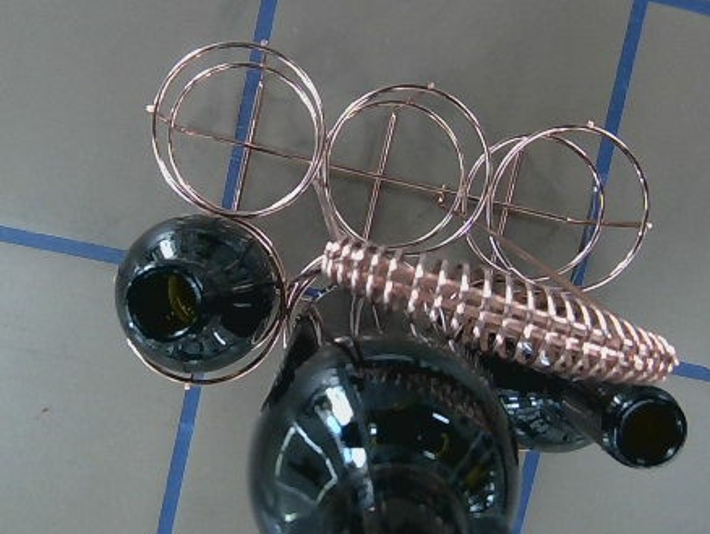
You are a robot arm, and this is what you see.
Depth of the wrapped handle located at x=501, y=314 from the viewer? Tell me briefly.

It's about 17.9 cm away.

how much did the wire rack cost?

i can't tell what it cost from a photo.

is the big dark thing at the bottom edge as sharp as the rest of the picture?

no, it looks a bit blurrier than the things further from the camera.

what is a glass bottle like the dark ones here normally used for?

holding drinks like wine

